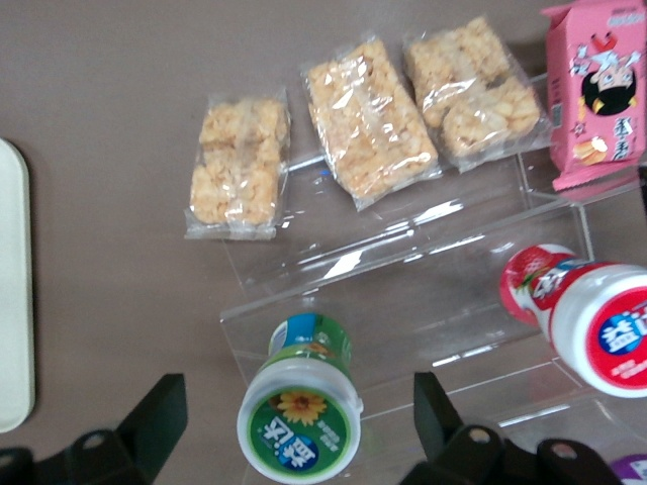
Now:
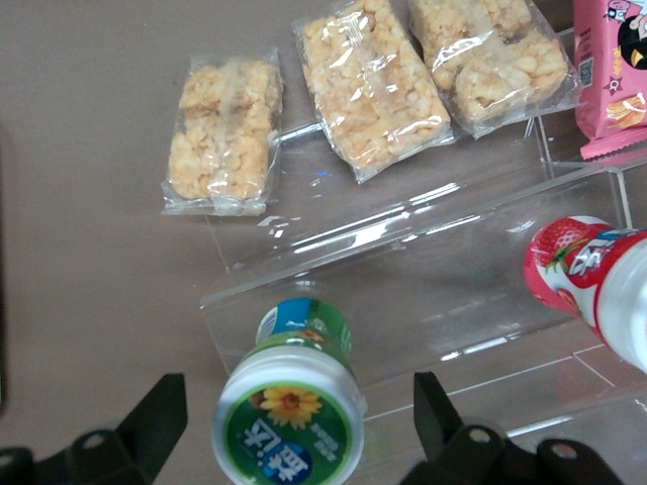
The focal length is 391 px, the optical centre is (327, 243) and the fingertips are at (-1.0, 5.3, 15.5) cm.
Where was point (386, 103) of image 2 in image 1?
[382, 140]
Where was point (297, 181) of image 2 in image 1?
[303, 206]
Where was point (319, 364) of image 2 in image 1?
[324, 373]
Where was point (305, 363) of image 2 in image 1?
[311, 372]
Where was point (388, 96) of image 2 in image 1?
[384, 134]
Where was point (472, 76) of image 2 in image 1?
[457, 118]
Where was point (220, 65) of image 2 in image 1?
[235, 103]
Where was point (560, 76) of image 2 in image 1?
[533, 120]
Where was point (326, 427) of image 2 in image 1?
[329, 424]
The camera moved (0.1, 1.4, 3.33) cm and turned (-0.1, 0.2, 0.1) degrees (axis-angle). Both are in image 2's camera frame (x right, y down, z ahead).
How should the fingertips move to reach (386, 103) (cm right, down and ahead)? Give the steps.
Same point in image 1: (382, 140)
Lens distortion: small
Without the rotation = (382, 140) rotated by (0.1, -0.2, -0.1) degrees = (380, 139)
Parallax in y = 139 - 103 = 36 px
Pixels from centre = 139 - 243 = -104 px
Depth = (focal length * move down - pixels from centre * move ahead) / parallax = (391 * 1.4 - (-104) * 3.33) / 36 = (547.4 - (-346.32)) / 36 = 893.72 / 36 = 24.8 cm
Right of the camera = (x - centre x) * depth / focal length = (386 - 327) * 24.8 / 391 = 3.7 cm
Down from the camera = (y - centre y) * depth / focal length = (103 - 243) * 24.8 / 391 = -8.9 cm
Offset = (right, down, depth) - fingertips = (3.7, -8.9, 24.8) - (-1.0, 5.3, 15.5) = (4.7, -14.2, 9.3) cm
Would closing now pinch that exact spot? no
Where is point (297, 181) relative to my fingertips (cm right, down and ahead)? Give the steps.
Same point in image 1: (303, 206)
Lens distortion: small
Without the rotation = (303, 206) rotated by (0.1, -0.2, -0.1) degrees = (302, 205)
Parallax in y = 205 - 181 = 24 px
Pixels from centre = 205 - 243 = -38 px
Depth = (focal length * move down - pixels from centre * move ahead) / parallax = (391 * 1.4 - (-38) * 3.33) / 24 = (547.4 - (-126.54)) / 24 = 673.94 / 24 = 28.1 cm
Right of the camera = (x - centre x) * depth / focal length = (297 - 327) * 28.1 / 391 = -2.2 cm
Down from the camera = (y - centre y) * depth / focal length = (181 - 243) * 28.1 / 391 = -4.5 cm
Offset = (right, down, depth) - fingertips = (-2.2, -4.5, 28.1) - (-1.0, 5.3, 15.5) = (-1.2, -9.8, 12.6) cm
Would closing now pinch that exact spot? no
